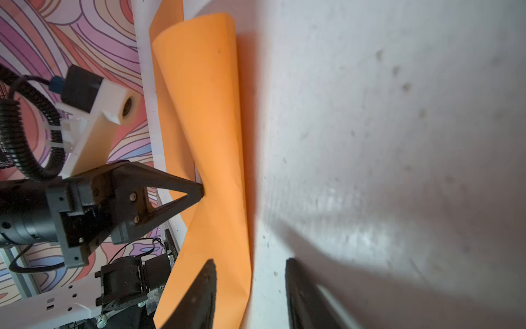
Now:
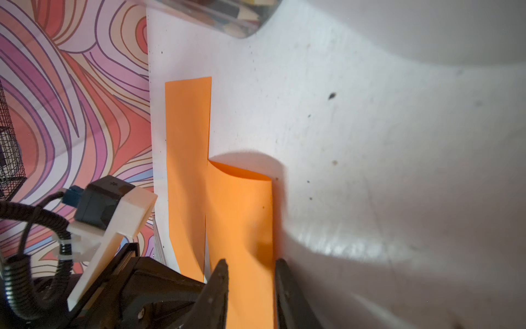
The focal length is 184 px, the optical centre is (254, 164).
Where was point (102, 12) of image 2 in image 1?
out of view
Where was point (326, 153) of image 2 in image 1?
out of view
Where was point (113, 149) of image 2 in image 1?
hidden
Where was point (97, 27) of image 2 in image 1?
out of view
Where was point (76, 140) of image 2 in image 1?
hidden
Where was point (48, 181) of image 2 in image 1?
hidden
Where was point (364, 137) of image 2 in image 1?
out of view
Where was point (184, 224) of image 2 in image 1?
[177, 158]
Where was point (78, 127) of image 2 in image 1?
hidden
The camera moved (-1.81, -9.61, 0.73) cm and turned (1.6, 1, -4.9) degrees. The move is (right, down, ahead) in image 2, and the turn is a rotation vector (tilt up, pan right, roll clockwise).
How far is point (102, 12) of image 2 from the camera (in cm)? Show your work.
In image 1: out of view, so can't triangulate
Estimated depth ≈ 45.4 cm
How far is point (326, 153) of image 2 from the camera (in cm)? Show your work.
In image 1: out of view, so can't triangulate
Estimated depth ≈ 7.2 cm
